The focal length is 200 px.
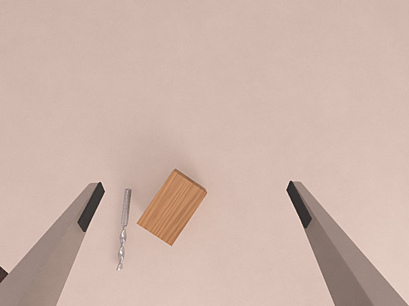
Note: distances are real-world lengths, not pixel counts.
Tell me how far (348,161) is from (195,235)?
0.230 metres

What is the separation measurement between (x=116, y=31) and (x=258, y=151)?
0.239 metres

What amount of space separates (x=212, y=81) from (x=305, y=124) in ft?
0.450

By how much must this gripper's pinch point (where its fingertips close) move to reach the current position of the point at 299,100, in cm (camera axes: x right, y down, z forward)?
(13.3, -8.8, 15.9)

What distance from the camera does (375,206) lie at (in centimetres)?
27.3

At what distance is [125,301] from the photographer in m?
0.248

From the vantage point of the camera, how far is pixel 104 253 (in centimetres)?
24.7

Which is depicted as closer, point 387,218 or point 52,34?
point 52,34

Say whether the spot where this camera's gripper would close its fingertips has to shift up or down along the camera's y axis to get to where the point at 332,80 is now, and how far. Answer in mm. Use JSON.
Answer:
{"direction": "up", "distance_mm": 117}

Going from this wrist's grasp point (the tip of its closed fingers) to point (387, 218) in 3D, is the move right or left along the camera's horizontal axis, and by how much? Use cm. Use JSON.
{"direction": "right", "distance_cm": 25.7}

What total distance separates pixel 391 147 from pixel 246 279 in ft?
0.885

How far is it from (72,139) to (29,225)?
0.383 feet

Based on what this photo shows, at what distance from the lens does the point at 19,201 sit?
0.791 ft

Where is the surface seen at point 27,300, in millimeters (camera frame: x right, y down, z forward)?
(-54, 45, 61)

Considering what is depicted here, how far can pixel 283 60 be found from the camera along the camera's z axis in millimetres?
267

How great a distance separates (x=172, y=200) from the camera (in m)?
0.222

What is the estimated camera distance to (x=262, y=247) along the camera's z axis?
10.28 inches

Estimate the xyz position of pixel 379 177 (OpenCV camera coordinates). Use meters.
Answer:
(0.242, 0.034, 0.274)

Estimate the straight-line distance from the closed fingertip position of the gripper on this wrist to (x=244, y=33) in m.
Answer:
0.242

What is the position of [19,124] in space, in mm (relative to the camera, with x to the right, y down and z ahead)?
(-226, -36, 243)

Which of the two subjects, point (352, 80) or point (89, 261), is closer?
point (89, 261)

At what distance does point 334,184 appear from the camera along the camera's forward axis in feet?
0.884

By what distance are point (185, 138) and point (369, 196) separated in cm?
26.3

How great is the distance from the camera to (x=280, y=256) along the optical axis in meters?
0.263
